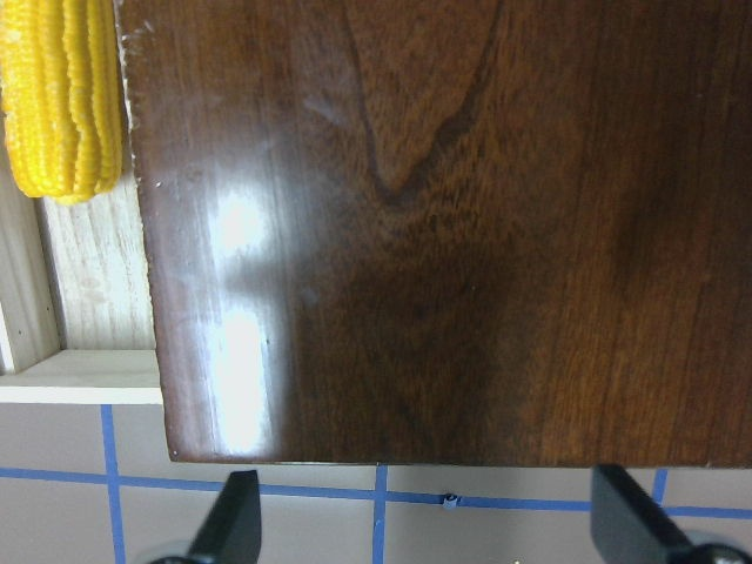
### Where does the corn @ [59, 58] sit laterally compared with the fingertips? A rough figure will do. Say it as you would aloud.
left nineteen centimetres

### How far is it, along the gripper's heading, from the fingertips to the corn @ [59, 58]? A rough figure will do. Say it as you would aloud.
fifteen centimetres

